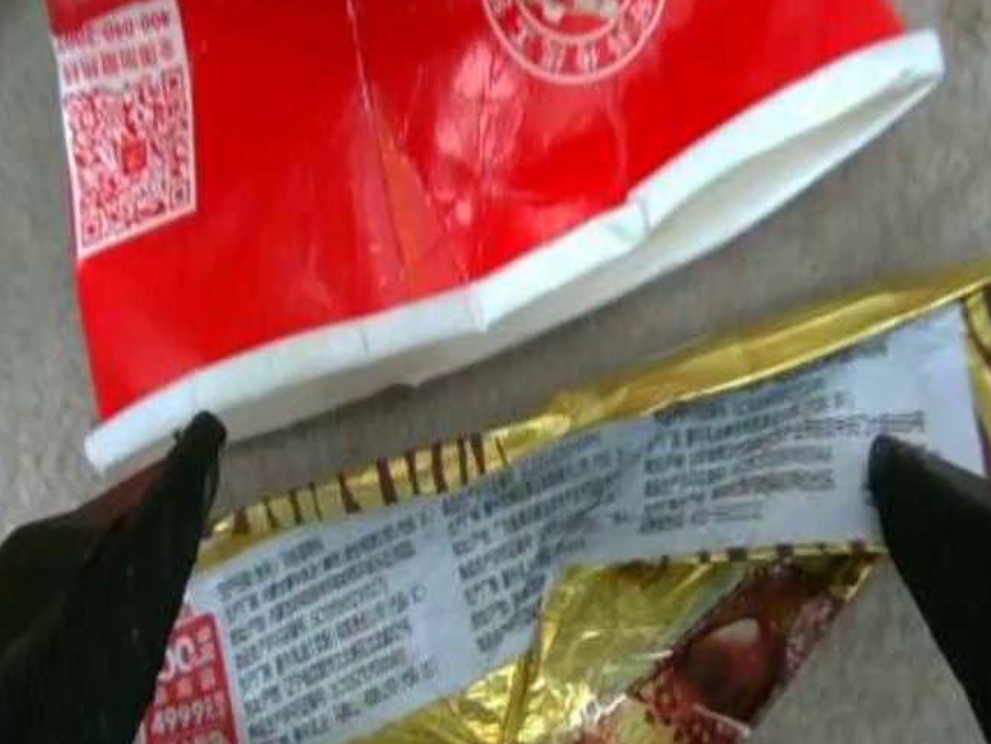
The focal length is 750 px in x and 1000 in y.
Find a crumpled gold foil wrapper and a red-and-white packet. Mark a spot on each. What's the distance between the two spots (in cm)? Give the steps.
Crumpled gold foil wrapper: at (490, 638), depth ≈ 14.2 cm
Red-and-white packet: at (444, 149), depth ≈ 15.2 cm
Difference across the image ≈ 7.3 cm
Depth difference = 15.2 - 14.2 = 1.0 cm
Distance = √(difference across the image² + depth difference²) = √(7.3² + 1.0²) = 7.4 cm
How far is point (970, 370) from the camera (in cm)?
13.1
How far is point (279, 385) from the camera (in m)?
0.146
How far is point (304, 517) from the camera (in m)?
0.146
